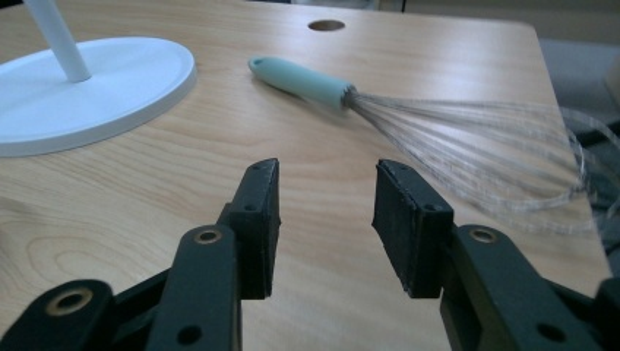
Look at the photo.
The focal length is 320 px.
What depth would a depth sensor at the camera report for the teal handle near (x=309, y=82)? (Unit: inches)
9.9 inches
Can you measure pixel (x=180, y=217) to pixel (x=240, y=111)? (Unit: inches)
4.5 inches
i need the depth for pixel (x=129, y=271)
(Unit: inches)
6.1 inches
Depth to pixel (x=587, y=24), please. (Unit: inches)
46.5 inches
Less than 7 inches between the lens and pixel (x=439, y=271)?
yes
How much distance separates the camera from pixel (x=180, y=217)? (Unit: inches)
7.1 inches
Let me check the distance from pixel (x=129, y=271) to the teal handle near (x=309, y=82). (Unit: inches)
7.0 inches
In three-dimensional space, how far apart are pixel (x=439, y=271) and pixel (x=587, y=24)? (Unit: inches)
63.1 inches
